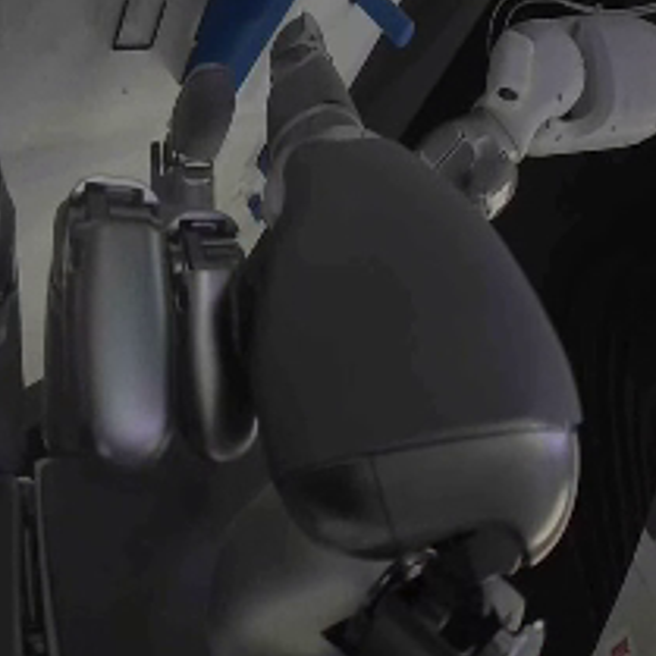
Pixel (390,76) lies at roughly 0.437 m from the camera.
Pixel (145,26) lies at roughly 0.125 m from the camera.
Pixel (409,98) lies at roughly 0.586 m from the camera.
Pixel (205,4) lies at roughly 0.136 m from the camera.
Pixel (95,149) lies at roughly 0.165 m from the camera.
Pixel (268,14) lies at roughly 0.136 m from the camera.
